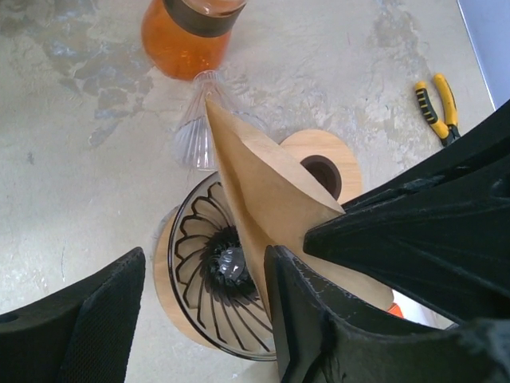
**How much farther forward along the approach axis is the orange carafe at (187, 25) than the fingertips? A rough figure will do. Spell it out.**
twenty-one centimetres

**Which way is the brown paper coffee filter at (281, 203) from the fingertips, left or right, and how far? A rough figure will do. Spell it out.**
three centimetres to the right

**If the gripper moves 3.3 centimetres in the direction it points, is it still short of the brown paper coffee filter at (281, 203), or not? (yes/no)**
no

**Is the orange carafe at (187, 25) sitting left or right of the fingertips?**
left

